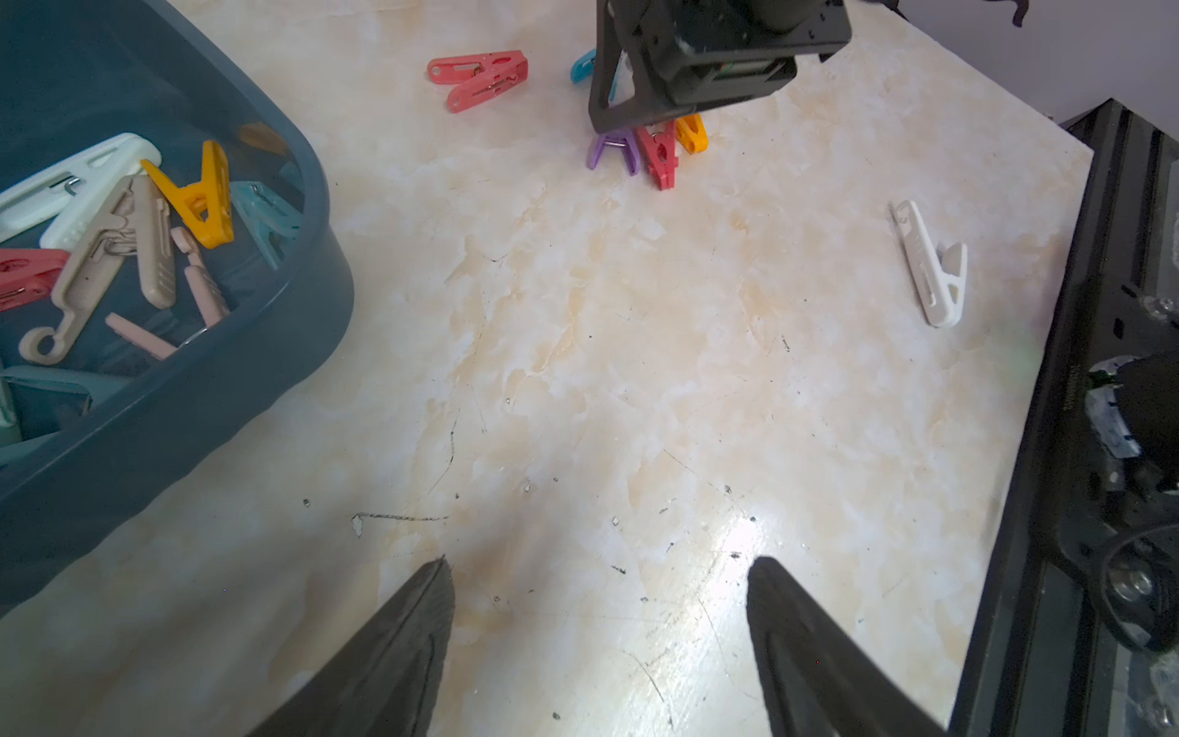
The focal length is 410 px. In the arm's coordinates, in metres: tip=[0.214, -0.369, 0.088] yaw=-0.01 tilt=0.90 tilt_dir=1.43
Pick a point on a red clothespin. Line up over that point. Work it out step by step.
Red clothespin: at (485, 75)
Spot straight below the gripper: (559, 572)
Gap right in the picture ≈ -0.051 m
Gap up in the picture ≈ 0.238 m
Picture right, in the arm's axes = (cos(yaw), sin(yaw)) = (cos(-0.01), sin(-0.01)) = (1.000, -0.010)
Picture up, in the arm's axes = (-sin(yaw), cos(yaw)) = (0.010, 1.000)
Move = gap right × picture right + gap up × picture up = -0.051 × (1.000, -0.010) + 0.238 × (0.010, 1.000) = (-0.049, 0.239) m
New position = tip + move = (0.214, -0.369) + (-0.049, 0.239) = (0.165, -0.130) m
Distance to move = √((-0.049)² + 0.239²) = 0.244 m
Lined up already (within 0.02 m)? 0.244 ≥ 0.02, so no
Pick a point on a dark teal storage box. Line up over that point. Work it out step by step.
Dark teal storage box: at (108, 67)
Spot straight below the gripper: (559, 572)
Gap right in the picture ≈ -0.196 m
Gap up in the picture ≈ 0.177 m
Picture right, in the arm's axes = (cos(yaw), sin(yaw)) = (cos(-0.01), sin(-0.01)) = (1.000, -0.010)
Picture up, in the arm's axes = (-sin(yaw), cos(yaw)) = (0.010, 1.000)
Move = gap right × picture right + gap up × picture up = -0.196 × (1.000, -0.010) + 0.177 × (0.010, 1.000) = (-0.194, 0.179) m
New position = tip + move = (0.214, -0.369) + (-0.194, 0.179) = (0.020, -0.190) m
Distance to move = √((-0.194)² + 0.179²) = 0.264 m
Lined up already (within 0.02 m)? 0.264 ≥ 0.02, so no
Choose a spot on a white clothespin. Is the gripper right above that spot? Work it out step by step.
White clothespin: at (939, 274)
Spot straight below the gripper: (559, 572)
Gap right in the picture ≈ 0.220 m
Gap up in the picture ≈ 0.147 m
Picture right, in the arm's axes = (cos(yaw), sin(yaw)) = (cos(-0.01), sin(-0.01)) = (1.000, -0.010)
Picture up, in the arm's axes = (-sin(yaw), cos(yaw)) = (0.010, 1.000)
Move = gap right × picture right + gap up × picture up = 0.220 × (1.000, -0.010) + 0.147 × (0.010, 1.000) = (0.221, 0.145) m
New position = tip + move = (0.214, -0.369) + (0.221, 0.145) = (0.435, -0.224) m
Distance to move = √(0.221² + 0.145²) = 0.264 m
Lined up (within 0.02 m)? 0.264 ≥ 0.02, so no
